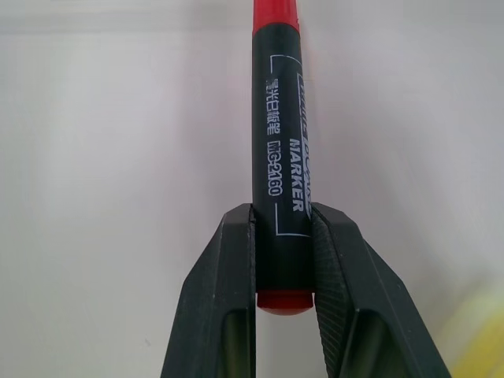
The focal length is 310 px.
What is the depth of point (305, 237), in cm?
8.5
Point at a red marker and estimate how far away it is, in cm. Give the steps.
Location: (282, 150)
Edge pixels: (252, 158), (309, 155)
Size in pixels = √((309 - 252)² + (158 - 155)²) = 57 px
Real size ≈ 1.7 cm
Distance from the camera = focal length · real size / size in pixels = 310 · 1.7 / 57 = 9.2 cm
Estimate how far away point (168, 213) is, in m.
0.124
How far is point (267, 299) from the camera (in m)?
0.081
